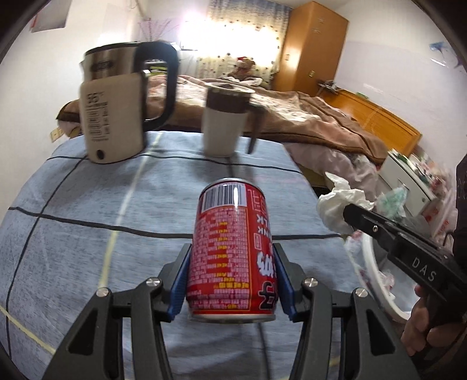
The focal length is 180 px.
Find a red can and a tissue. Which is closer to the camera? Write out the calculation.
Red can: pixel (232, 280), depth: about 7.8 cm
Tissue: pixel (331, 205), depth: about 14.8 cm
Comparison: 7.8 < 14.8
Closer: red can
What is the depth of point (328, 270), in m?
0.191
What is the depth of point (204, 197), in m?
0.118
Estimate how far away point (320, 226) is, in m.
0.245
